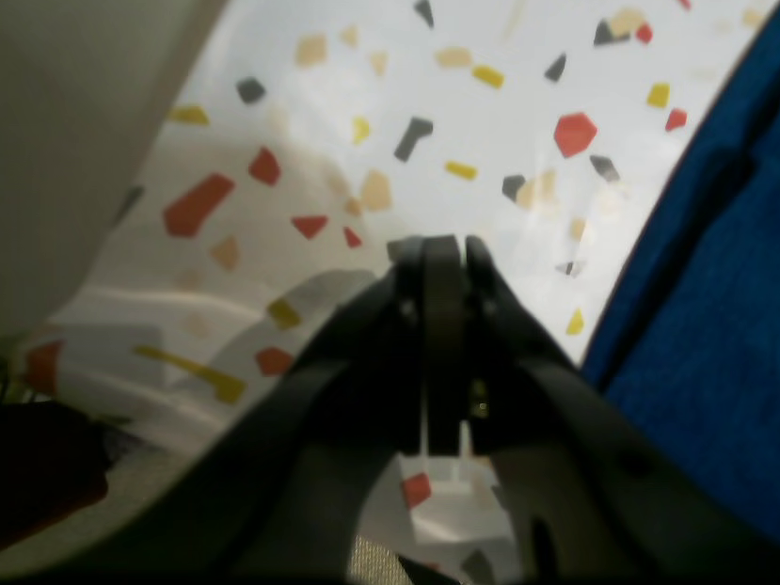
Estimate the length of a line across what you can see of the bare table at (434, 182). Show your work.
True size ≈ 13.6 cm
Edges: (202, 53), (615, 284)
Size in the image = √((615 - 202)² + (284 - 53)²) = 473 px
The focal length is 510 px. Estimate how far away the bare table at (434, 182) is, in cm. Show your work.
Depth = focal length · true size / size in the image = 510 · 13.6 / 473 = 14.7 cm
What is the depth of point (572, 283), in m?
0.159
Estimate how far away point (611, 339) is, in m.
0.158
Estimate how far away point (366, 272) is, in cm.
15.2
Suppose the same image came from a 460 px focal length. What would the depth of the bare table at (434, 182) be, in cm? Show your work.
Depth = focal length · true size / size in the image = 460 · 13.6 / 473 = 13.2 cm
